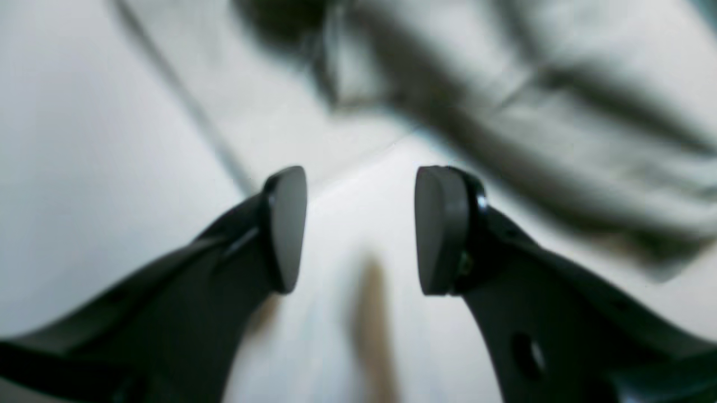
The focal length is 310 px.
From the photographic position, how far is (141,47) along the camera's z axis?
6.18 inches

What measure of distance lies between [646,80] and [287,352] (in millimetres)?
378

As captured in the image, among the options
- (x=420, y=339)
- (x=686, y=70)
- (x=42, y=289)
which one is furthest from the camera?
(x=686, y=70)

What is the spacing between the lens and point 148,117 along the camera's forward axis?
14.9 centimetres

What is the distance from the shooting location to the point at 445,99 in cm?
21.0

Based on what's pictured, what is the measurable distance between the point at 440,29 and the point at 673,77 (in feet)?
0.859

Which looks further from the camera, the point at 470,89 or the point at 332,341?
the point at 470,89

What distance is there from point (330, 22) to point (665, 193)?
0.305 m

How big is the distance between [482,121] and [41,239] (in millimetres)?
248

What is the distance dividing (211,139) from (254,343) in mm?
104

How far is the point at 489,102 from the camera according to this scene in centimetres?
22.0

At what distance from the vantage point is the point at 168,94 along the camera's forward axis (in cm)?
15.5

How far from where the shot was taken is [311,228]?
0.163 m

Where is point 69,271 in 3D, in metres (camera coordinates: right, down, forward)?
(-0.124, 0.028, 0.125)

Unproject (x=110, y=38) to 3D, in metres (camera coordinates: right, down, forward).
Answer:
(-0.130, -0.085, 0.153)

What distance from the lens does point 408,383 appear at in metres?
0.159

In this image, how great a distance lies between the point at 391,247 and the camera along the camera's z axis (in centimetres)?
17.3

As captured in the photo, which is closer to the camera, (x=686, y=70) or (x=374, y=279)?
(x=374, y=279)

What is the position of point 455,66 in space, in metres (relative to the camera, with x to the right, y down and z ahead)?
(0.065, -0.100, 0.219)

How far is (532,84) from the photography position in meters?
0.237

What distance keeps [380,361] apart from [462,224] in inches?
4.23

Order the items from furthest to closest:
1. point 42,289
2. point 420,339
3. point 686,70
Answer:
point 686,70 > point 420,339 > point 42,289
